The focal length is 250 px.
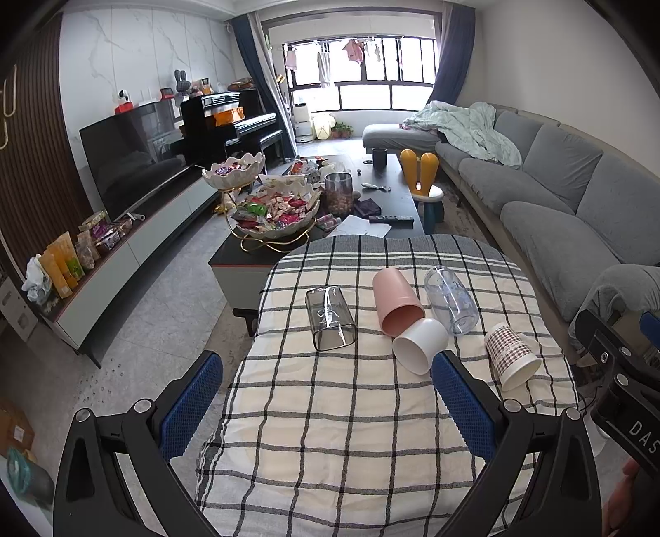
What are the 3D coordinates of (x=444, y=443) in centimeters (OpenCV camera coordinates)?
(15.7, 21.6, 26.0)

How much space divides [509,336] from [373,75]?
4.78 metres

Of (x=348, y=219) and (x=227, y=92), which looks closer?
(x=348, y=219)

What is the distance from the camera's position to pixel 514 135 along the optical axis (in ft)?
4.86

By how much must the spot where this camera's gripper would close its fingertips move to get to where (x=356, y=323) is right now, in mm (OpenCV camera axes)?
(51, 39, 303)

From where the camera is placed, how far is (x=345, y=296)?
48.3cm

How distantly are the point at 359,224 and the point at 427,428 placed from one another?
68.0 centimetres

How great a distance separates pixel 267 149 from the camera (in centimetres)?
279.3

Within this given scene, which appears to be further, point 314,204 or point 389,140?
point 389,140

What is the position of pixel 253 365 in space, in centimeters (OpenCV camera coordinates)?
(-11.8, 13.8, 38.3)

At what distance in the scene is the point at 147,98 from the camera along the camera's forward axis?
3.997ft

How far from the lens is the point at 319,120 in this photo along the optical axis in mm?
4000

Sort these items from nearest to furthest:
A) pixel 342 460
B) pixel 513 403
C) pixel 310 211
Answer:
pixel 513 403, pixel 342 460, pixel 310 211

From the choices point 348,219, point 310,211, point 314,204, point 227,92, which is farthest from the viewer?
point 227,92

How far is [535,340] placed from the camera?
342 mm

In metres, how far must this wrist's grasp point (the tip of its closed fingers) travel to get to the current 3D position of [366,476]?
0.24

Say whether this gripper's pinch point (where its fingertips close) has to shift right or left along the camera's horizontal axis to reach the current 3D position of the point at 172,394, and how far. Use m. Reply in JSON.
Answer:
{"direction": "left", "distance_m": 0.053}

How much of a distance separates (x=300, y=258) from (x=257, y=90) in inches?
130.58

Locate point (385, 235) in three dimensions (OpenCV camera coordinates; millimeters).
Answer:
(186, -143, 782)

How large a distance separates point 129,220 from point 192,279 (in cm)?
57.2

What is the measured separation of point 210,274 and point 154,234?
0.51 meters

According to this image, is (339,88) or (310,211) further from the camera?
(339,88)

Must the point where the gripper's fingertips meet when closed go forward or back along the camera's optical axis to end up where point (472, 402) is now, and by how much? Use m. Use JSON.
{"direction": "back", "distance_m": 0.061}

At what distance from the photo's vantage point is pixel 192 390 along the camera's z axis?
0.08 m

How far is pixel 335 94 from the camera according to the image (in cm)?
366.5

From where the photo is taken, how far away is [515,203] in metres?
0.95

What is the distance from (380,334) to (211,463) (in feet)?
1.10
